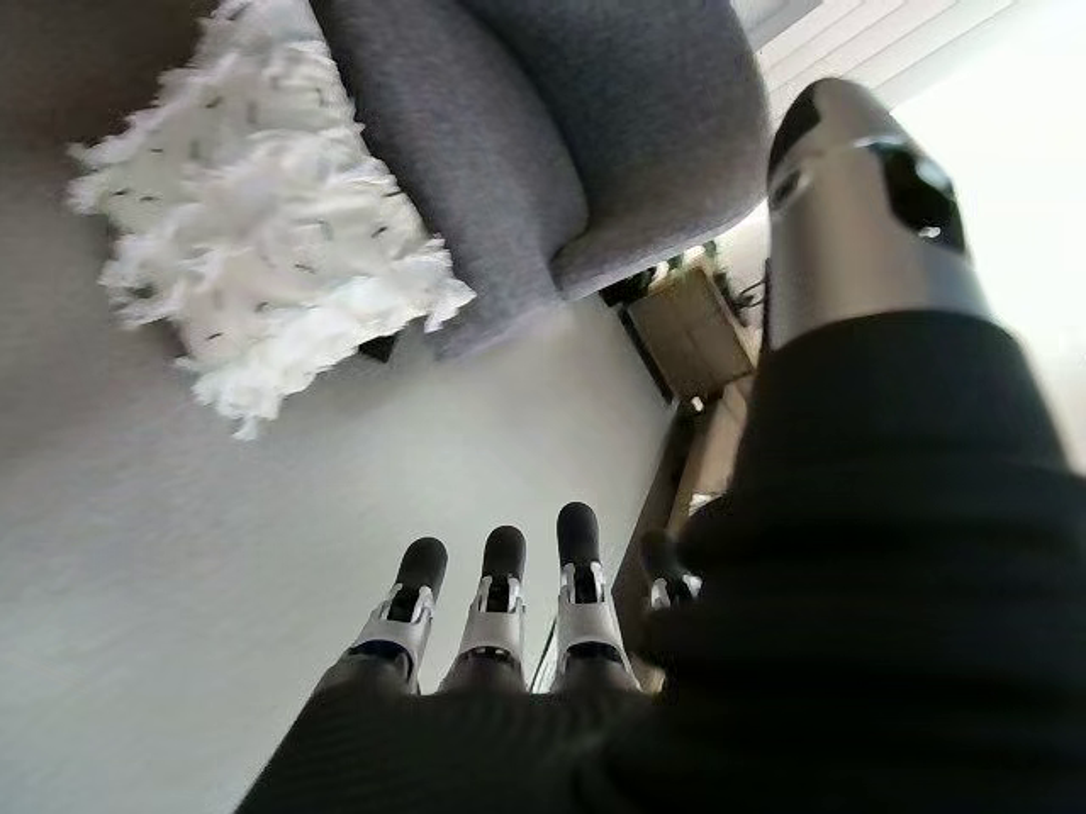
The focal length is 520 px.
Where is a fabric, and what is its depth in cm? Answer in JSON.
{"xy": [274, 238], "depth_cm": 59.9}
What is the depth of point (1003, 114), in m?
1.682
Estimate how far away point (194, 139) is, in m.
0.580
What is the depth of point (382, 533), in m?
0.881
